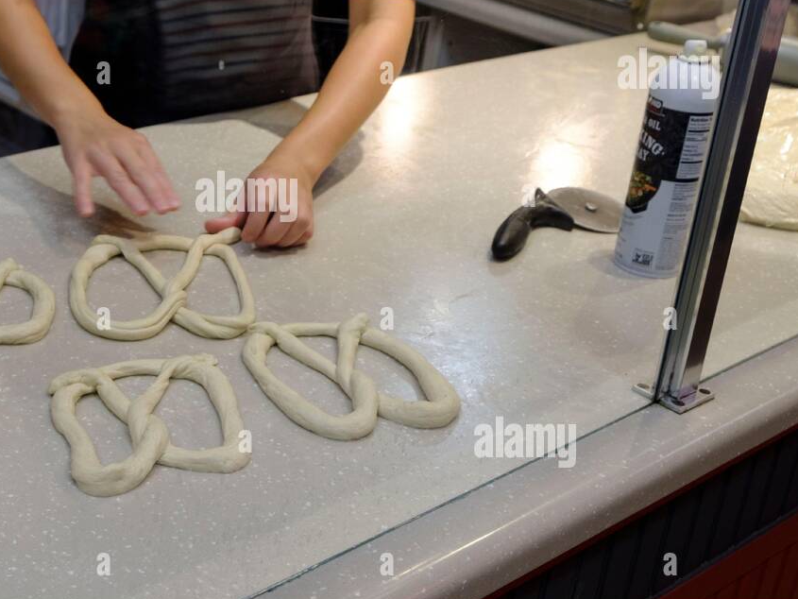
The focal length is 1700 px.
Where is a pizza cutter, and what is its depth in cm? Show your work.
Pixel: (556, 216)
Edge pixels: (493, 235), (618, 202)
Size in pixels = √((618 − 493)² + (235 − 202)²) = 129 px
Actual size ≈ 15.4 cm
Distance = focal length × actual size ÷ size in pixels = 1700 × 15.4 ÷ 129 = 202.9 cm
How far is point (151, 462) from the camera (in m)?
1.578
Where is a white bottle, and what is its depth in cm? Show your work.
Pixel: (668, 162)
Edge pixels: (643, 273), (697, 40)
Size in pixels = √((697 − 643)² + (273 − 40)²) = 239 px
Actual size ≈ 26.3 cm
Distance = focal length × actual size ÷ size in pixels = 1700 × 26.3 ÷ 239 = 187.1 cm
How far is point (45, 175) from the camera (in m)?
2.032
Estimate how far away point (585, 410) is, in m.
1.715
